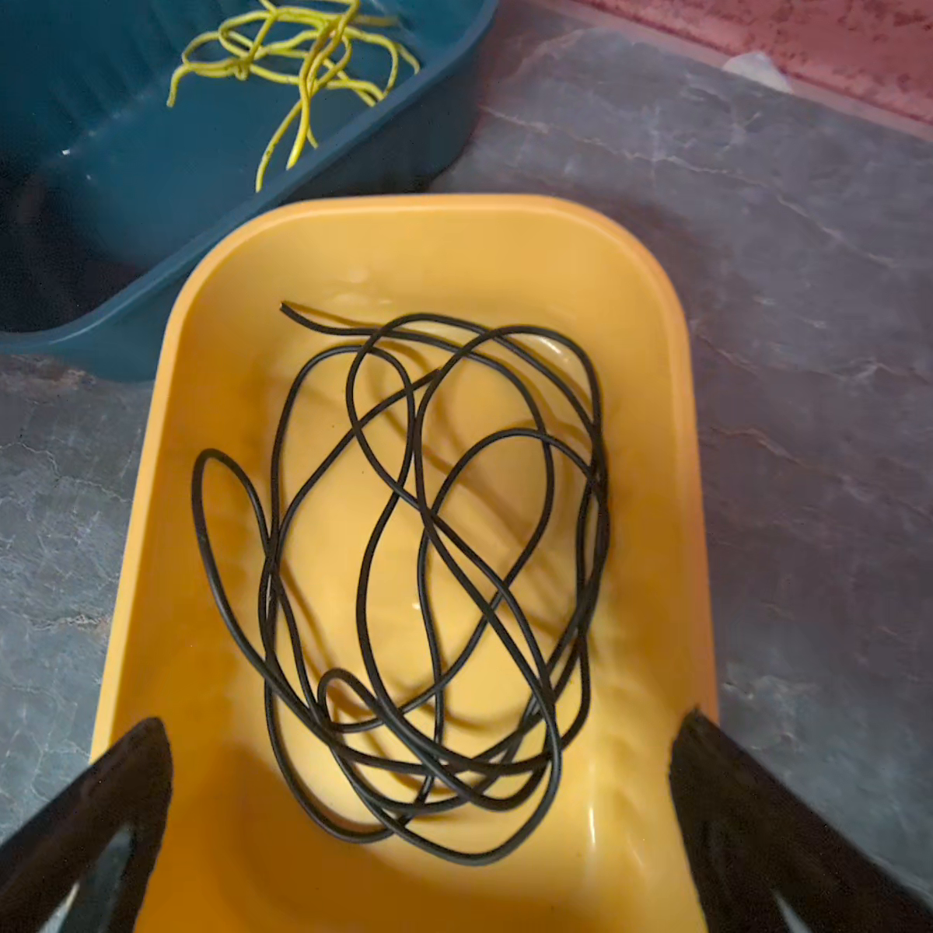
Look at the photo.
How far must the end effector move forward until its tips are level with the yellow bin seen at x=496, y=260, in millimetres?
143 millimetres
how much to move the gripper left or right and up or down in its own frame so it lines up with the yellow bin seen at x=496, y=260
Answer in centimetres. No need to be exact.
Right 3 centimetres and up 6 centimetres
